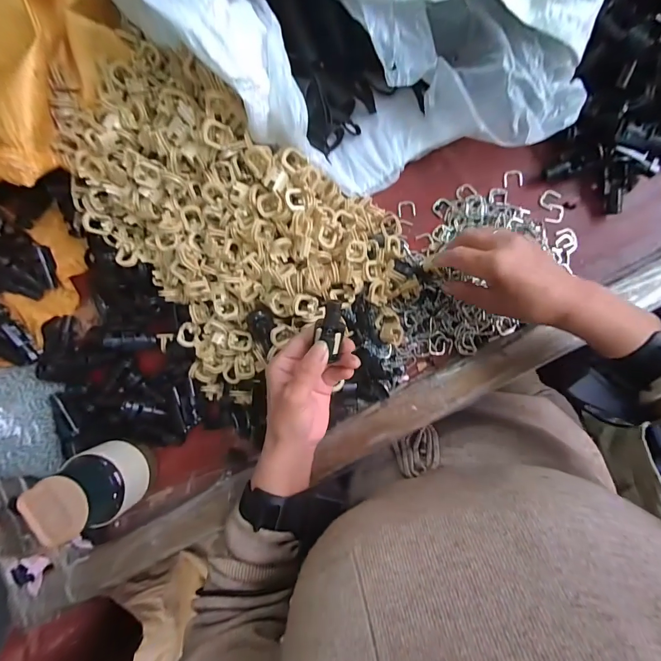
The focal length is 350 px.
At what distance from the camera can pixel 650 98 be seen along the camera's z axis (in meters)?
0.331

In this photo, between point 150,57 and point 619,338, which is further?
point 150,57

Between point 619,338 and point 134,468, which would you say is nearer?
point 619,338

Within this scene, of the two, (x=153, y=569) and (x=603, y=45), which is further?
(x=153, y=569)

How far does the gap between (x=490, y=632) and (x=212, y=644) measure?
21.7cm

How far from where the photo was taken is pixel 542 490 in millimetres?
220

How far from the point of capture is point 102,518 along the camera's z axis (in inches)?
13.98

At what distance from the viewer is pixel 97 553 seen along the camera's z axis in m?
0.419

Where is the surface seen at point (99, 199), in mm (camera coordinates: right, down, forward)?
(-248, -140, 375)

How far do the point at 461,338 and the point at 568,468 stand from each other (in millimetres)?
172

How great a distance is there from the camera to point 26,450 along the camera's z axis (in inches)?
15.12

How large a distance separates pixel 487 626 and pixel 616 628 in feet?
0.181

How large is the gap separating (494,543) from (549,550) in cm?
2.7

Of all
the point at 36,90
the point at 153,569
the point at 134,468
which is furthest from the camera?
the point at 153,569

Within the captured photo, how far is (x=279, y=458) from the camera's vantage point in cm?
30.0

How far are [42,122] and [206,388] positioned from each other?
301mm

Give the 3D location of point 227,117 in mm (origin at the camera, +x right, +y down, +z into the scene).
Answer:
(-94, -194, 319)

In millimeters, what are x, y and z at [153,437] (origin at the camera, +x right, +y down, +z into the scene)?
(-210, 127, 414)

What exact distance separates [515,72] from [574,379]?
0.272 meters

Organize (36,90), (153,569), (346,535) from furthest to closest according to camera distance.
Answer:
(153,569)
(36,90)
(346,535)

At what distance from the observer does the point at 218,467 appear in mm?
423

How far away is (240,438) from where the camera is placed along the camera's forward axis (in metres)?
0.423

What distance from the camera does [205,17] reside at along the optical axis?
0.267m
